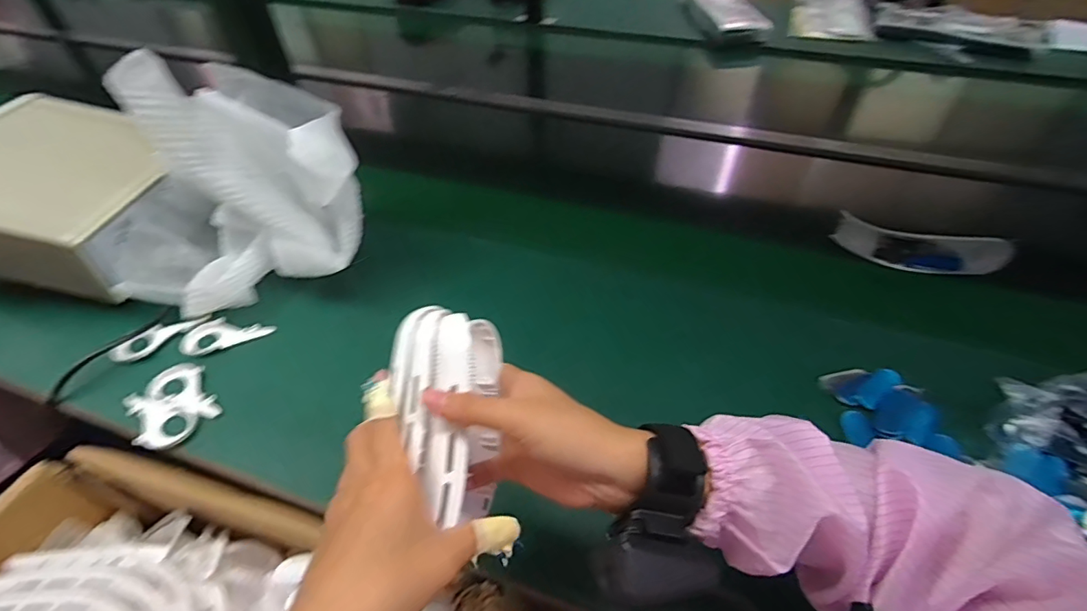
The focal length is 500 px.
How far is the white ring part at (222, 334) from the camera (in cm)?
59.6
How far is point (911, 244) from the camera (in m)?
0.644
